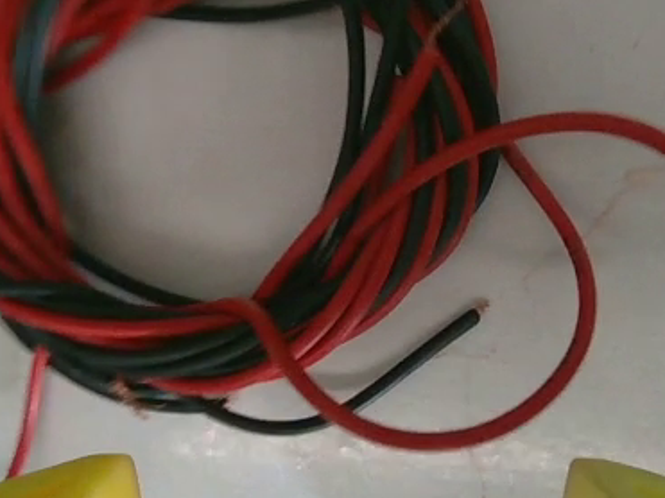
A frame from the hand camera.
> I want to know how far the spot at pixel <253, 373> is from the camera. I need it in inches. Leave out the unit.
5.5
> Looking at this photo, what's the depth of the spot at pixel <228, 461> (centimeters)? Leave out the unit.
16.6
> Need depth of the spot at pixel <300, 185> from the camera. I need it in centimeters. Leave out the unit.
14.7
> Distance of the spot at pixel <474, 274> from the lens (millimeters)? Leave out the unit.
141
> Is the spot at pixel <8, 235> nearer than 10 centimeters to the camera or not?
no
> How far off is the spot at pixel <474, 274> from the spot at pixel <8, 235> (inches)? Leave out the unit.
3.7
